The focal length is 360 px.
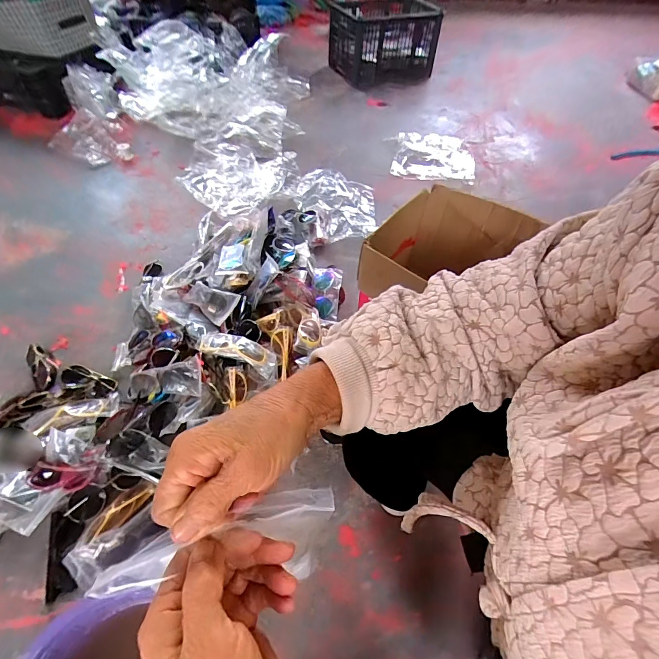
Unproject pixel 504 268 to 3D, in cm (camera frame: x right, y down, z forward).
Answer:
(14.0, -4.9, 29.1)

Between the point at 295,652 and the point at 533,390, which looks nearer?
the point at 533,390

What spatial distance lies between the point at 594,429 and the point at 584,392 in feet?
0.271

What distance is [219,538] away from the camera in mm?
211

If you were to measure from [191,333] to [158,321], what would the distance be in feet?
0.470

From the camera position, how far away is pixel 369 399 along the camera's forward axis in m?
0.266

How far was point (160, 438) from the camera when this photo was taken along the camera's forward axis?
700 mm

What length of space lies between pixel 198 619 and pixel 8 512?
2.240ft

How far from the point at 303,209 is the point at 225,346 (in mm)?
599

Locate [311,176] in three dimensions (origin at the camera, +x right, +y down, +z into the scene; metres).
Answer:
(-0.061, -0.509, 1.213)

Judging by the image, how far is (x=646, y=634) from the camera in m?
0.131

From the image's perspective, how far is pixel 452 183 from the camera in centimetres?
134.1

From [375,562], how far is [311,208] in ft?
3.103

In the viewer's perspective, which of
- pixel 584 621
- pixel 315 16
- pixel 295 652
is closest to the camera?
pixel 584 621

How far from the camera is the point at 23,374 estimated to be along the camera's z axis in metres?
0.822

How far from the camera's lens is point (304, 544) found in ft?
2.079

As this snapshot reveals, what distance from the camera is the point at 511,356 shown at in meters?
0.275

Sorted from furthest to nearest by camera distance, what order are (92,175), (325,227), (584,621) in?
(92,175) → (325,227) → (584,621)

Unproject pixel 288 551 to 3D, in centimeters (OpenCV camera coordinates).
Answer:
(-2.4, 13.2, 21.6)

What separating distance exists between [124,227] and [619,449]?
1.301m

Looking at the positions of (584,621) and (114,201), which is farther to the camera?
(114,201)

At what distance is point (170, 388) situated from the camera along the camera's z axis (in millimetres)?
735

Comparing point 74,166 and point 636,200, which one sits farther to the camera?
point 74,166
